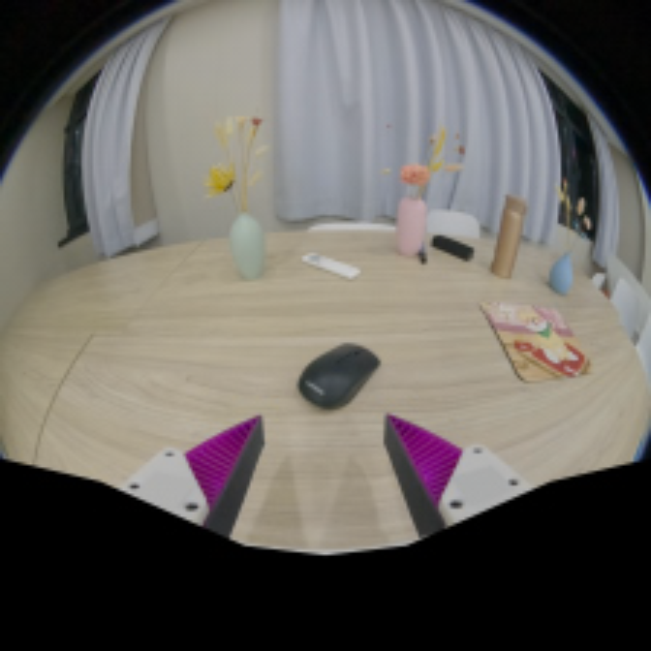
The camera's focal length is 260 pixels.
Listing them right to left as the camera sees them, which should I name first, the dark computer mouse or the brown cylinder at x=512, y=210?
the brown cylinder
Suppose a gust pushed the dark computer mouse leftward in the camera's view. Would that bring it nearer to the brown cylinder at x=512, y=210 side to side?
no
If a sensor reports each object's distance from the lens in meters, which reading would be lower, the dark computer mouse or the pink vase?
the dark computer mouse
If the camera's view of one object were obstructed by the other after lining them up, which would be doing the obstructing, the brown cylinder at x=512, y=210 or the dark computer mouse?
the dark computer mouse
